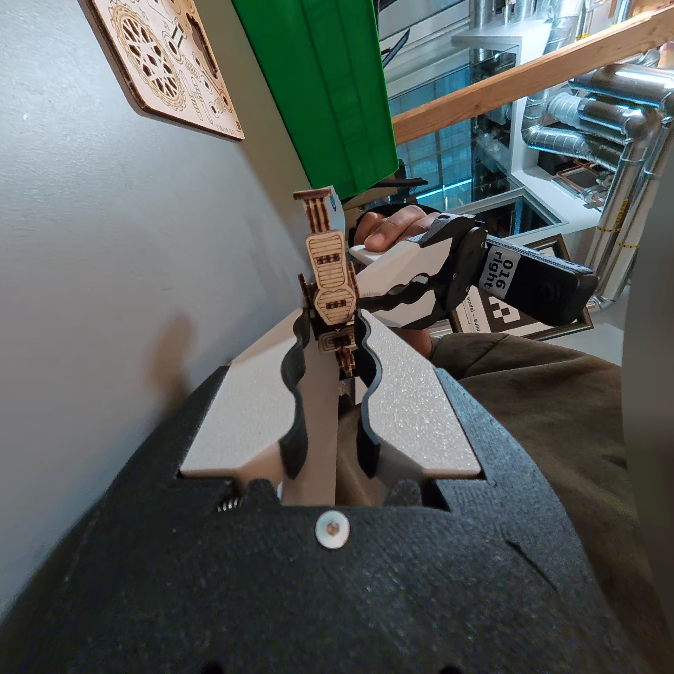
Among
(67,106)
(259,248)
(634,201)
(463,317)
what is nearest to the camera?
(67,106)

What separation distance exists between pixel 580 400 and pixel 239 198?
363mm

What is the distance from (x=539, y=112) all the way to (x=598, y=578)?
14.207ft

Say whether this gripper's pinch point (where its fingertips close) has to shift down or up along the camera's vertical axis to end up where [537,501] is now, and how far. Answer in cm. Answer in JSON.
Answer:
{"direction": "down", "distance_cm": 4.8}

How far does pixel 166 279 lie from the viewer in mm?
105

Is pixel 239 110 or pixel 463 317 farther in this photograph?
pixel 463 317

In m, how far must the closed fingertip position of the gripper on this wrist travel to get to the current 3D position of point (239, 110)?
0.162

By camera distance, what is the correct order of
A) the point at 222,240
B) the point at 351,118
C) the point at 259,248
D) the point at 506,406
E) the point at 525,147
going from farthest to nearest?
the point at 525,147 > the point at 506,406 > the point at 351,118 > the point at 259,248 > the point at 222,240

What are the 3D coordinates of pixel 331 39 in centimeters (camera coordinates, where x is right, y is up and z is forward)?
(-0.4, 24.4, 23.2)

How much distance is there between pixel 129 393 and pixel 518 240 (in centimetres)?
341.3

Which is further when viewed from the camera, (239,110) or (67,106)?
(239,110)

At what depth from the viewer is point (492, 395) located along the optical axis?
318 millimetres

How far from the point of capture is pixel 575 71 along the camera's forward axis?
6.603 ft

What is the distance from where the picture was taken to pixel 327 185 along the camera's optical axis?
338 millimetres

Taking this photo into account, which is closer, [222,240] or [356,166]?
[222,240]

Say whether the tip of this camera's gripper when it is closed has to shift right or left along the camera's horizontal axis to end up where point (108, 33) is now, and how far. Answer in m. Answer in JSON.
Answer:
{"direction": "left", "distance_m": 0.081}

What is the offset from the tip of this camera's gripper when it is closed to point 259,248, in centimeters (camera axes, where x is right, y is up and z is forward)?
(-5.0, 4.3, 2.8)

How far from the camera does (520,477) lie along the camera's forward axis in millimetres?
63

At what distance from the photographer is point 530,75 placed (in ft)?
6.678

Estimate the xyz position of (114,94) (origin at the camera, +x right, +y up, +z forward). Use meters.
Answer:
(-0.079, 0.086, 0.100)

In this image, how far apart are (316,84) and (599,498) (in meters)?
0.422

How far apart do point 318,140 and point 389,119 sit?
74 mm

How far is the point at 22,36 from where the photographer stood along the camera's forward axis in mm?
76

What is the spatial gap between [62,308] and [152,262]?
35 mm

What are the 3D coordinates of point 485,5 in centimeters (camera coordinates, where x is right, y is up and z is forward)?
(207.1, 461.9, 394.0)

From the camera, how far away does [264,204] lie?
202 millimetres

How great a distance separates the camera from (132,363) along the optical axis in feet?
0.284
